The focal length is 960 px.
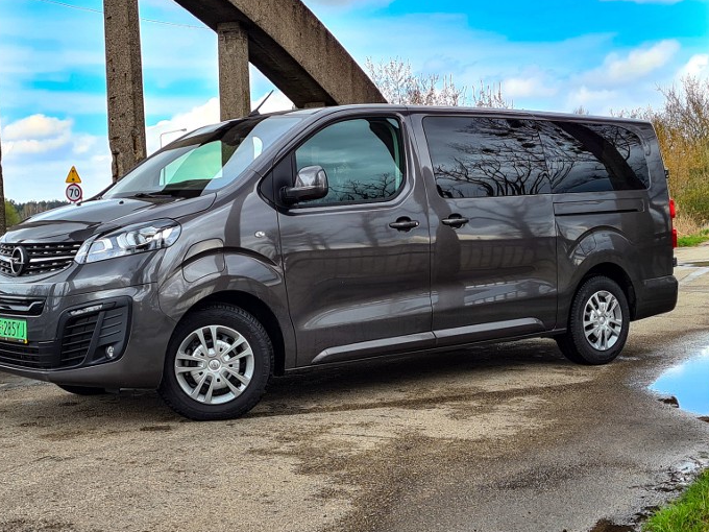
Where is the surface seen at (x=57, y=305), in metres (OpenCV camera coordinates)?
(-1.78, 0.24, 5.81)

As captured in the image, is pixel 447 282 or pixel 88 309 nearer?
pixel 88 309

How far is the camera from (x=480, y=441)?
536 centimetres

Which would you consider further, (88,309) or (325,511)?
(88,309)

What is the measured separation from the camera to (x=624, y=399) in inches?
258

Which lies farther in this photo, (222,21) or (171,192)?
(222,21)

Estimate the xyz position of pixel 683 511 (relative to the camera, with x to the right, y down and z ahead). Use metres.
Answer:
(1.29, 0.96, 3.75)

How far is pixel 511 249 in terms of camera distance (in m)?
7.27

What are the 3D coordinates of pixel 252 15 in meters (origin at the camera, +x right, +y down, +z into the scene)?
(-1.48, -3.65, 14.16)

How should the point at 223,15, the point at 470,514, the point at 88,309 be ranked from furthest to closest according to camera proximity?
the point at 223,15 > the point at 88,309 > the point at 470,514

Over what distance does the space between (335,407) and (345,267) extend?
3.07ft

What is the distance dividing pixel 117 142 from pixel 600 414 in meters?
7.67

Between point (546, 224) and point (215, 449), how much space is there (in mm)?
3415

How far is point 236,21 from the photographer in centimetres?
1431

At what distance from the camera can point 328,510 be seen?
419 cm

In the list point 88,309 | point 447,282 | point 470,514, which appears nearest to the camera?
point 470,514

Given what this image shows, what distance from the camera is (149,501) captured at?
438 centimetres

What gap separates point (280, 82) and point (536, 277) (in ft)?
34.1

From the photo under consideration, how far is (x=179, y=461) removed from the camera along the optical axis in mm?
5067

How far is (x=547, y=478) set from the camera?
463 centimetres

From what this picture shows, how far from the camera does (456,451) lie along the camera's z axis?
515 centimetres

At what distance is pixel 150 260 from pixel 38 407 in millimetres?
1737

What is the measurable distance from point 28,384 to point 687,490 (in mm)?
5513
